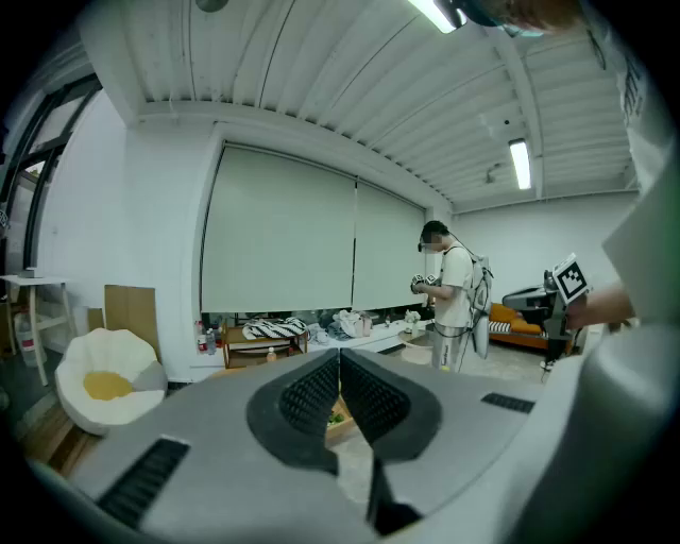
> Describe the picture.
A fisheye view past dark gripper jaws shows a white room with large window blinds, a person in a white T-shirt wearing a backpack, an orange sofa, and another hand-held device on the right.
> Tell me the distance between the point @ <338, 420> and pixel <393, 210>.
Roughly 2.67 m.
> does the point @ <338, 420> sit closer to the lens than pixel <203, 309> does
Yep.
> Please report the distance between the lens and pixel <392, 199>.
Roughly 2.44 m.
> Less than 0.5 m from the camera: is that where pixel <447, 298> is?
Nope.
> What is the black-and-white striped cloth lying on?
It is lying on top of a low wooden shelf unit near the window.
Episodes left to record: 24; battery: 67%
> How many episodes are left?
There are 24 episodes left to record.
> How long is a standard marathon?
About 42.2 kilometres
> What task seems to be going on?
People seem to be using hand-held grippers in a room, perhaps to record demonstrations, but the exact task isn't clear.
